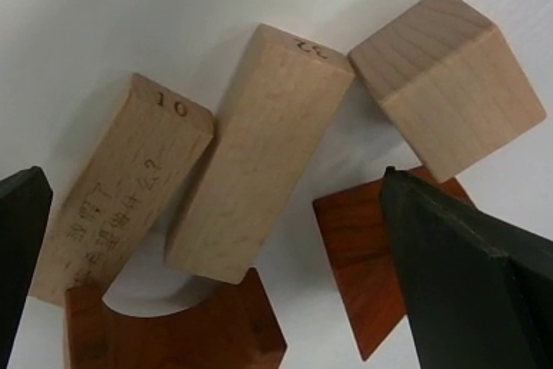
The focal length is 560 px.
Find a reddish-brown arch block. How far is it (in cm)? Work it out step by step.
Pixel: (210, 356)
Edge pixels: (65, 362), (285, 342)
Apparent size = sqrt((285 - 65)**2 + (362 - 342)**2) = 221 px
Actual size ~ 6.0 cm
Distance from the camera = focal length * actual size / apparent size = 560 * 6.0 / 221 = 15.2 cm
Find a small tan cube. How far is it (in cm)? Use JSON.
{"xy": [442, 70], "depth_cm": 12.2}
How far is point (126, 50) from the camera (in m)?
0.145
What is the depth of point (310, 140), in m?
0.141
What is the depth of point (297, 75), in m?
0.133
